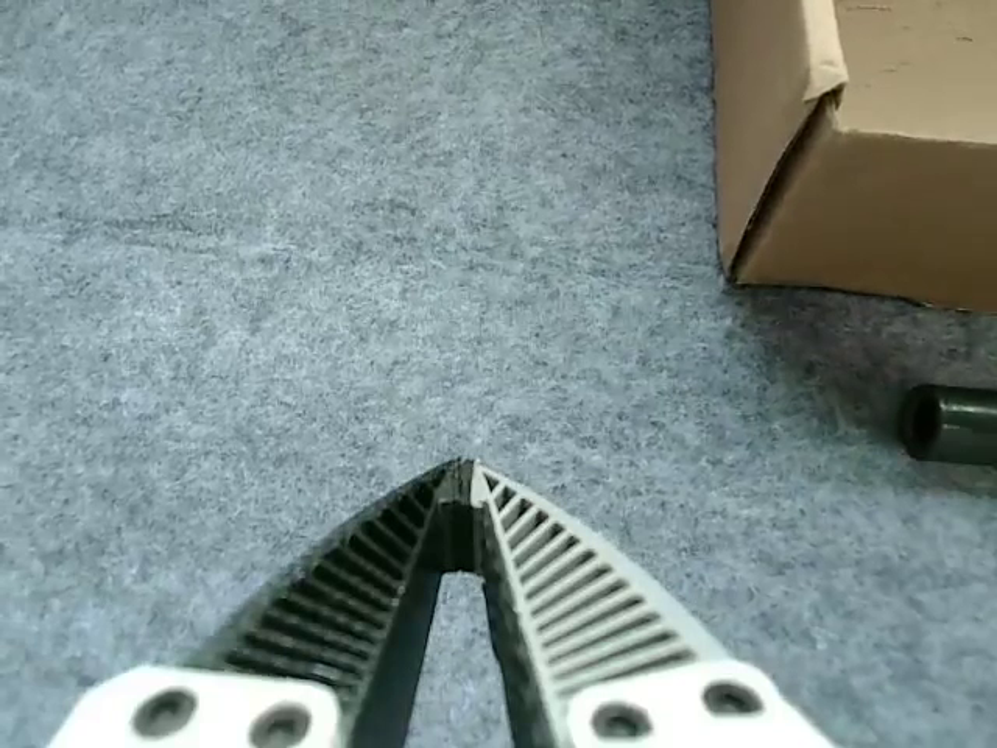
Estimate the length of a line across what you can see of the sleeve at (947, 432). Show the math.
Physical size ≈ 1.8 cm
Edge pixels: (945, 462), (952, 386)
Size in pixels = sqrt((952 - 945)^2 + (462 - 386)^2) = 76 px
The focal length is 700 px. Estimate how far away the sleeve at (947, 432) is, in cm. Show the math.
Distance from the camera = focal length * physical size / size in pixels = 700 * 1.8 / 76 = 16.6 cm
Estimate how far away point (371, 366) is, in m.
0.18
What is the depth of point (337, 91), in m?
0.22
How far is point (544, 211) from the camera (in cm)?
19.7
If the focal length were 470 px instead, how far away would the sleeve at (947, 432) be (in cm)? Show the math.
Distance from the camera = focal length * physical size / size in pixels = 470 * 1.8 / 76 = 11.1 cm
